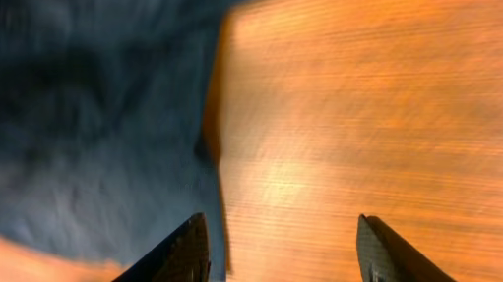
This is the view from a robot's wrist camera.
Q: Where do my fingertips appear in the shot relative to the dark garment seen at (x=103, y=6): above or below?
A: below
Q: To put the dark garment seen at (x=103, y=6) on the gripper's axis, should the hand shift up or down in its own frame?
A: up
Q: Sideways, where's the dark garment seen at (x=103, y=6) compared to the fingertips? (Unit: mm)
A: 131 left
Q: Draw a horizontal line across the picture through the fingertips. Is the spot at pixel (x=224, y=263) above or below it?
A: below
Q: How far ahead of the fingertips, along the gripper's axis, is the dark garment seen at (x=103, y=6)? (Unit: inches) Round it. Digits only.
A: 6
